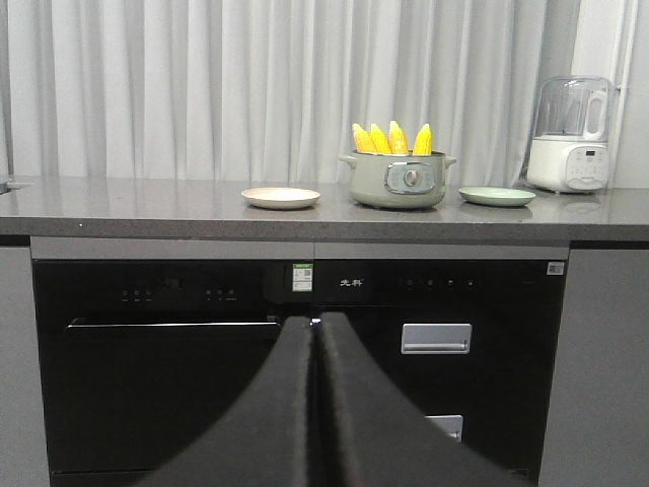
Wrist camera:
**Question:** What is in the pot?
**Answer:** Yellow corn cobs

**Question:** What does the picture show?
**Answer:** A kitchen counter holds a pot of corn, two plates and a white blender-like appliance, with black built-in units below and a pale curtain behind.

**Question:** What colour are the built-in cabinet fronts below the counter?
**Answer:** The built-in fronts are black.

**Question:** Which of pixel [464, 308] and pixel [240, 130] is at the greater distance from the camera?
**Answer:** Pixel [240, 130]

